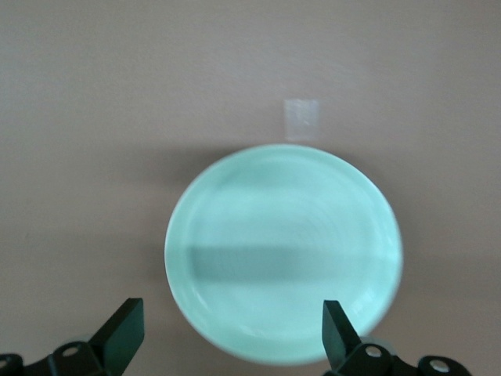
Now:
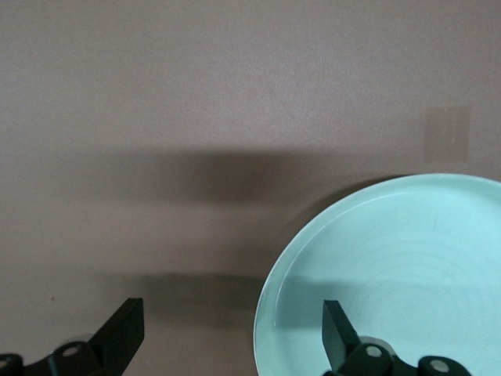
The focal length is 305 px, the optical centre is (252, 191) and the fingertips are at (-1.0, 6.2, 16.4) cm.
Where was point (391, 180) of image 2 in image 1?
[253, 148]
